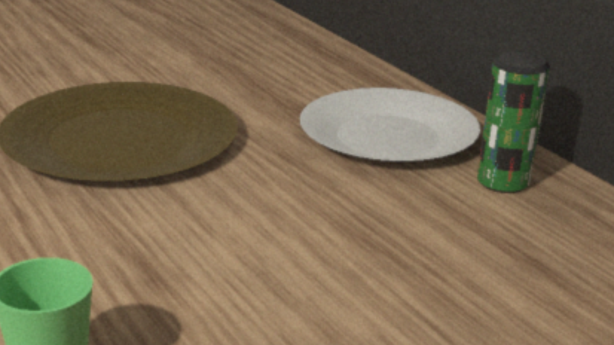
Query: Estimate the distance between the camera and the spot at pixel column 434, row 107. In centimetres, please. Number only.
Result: 122.7
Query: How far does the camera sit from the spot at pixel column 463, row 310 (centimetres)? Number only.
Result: 87.8
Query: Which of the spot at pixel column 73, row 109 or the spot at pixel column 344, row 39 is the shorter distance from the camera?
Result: spot at pixel column 73, row 109
